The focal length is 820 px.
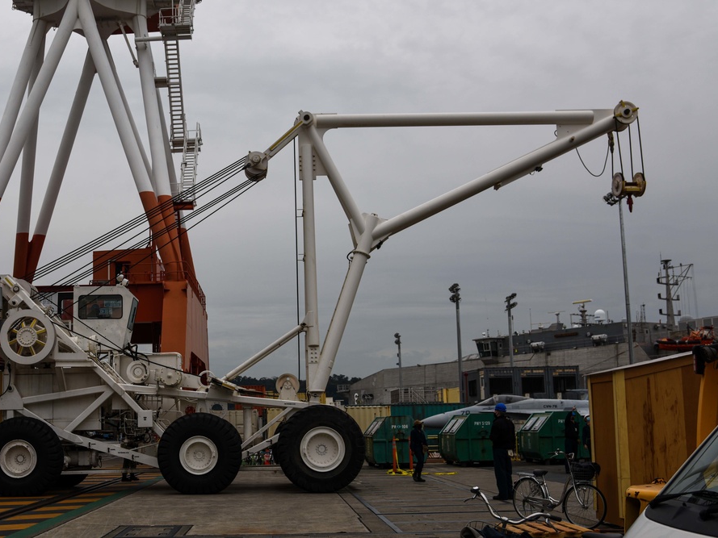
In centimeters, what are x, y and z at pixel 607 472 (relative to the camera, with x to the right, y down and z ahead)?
(381, 312, 1271)

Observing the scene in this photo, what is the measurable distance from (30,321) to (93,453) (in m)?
3.26

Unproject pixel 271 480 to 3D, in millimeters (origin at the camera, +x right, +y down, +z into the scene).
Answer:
(-2308, 5598, 21768)

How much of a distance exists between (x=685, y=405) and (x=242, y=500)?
29.8 ft

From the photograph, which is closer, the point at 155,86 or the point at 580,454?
the point at 580,454

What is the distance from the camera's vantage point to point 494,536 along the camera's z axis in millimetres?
7317

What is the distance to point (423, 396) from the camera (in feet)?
262

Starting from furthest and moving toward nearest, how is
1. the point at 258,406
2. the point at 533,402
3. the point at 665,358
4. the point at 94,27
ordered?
1. the point at 533,402
2. the point at 94,27
3. the point at 258,406
4. the point at 665,358

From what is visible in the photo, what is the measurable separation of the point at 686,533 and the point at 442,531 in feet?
27.2

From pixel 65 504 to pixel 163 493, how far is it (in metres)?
2.40

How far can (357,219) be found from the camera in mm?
20316

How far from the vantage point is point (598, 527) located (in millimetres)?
12062

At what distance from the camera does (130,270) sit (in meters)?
30.7

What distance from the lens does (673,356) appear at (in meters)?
10.8

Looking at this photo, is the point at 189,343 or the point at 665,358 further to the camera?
the point at 189,343

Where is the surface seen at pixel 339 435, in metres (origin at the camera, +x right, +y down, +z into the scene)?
(-0.42, 3.62, 17.95)

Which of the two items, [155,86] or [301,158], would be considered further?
[155,86]

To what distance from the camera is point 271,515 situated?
14002 mm

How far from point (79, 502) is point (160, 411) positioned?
131 inches

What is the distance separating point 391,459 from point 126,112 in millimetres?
16961

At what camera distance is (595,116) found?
20695mm

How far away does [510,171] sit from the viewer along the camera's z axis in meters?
20.4

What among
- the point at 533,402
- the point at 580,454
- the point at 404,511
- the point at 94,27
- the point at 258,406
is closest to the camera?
the point at 404,511
